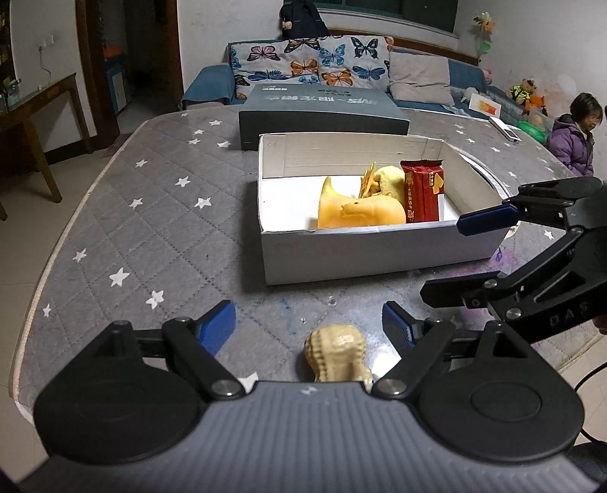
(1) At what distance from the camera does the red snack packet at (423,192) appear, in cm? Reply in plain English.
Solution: The red snack packet at (423,192) has a depth from the camera of 29 cm.
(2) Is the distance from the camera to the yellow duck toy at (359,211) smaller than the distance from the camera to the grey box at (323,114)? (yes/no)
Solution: Yes.
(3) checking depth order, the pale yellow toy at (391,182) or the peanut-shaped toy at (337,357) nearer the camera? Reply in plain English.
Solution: Weighing the pale yellow toy at (391,182) against the peanut-shaped toy at (337,357) for camera distance, the nearer is the peanut-shaped toy.
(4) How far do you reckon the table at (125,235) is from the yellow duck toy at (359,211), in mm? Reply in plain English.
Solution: Going straight from the table at (125,235) to the yellow duck toy at (359,211) covers 275 mm.
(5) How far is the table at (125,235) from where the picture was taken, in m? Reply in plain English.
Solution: The distance from the camera to the table at (125,235) is 0.30 m.
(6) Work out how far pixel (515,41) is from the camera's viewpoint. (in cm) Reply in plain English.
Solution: The distance between the lens and pixel (515,41) is 155 cm.
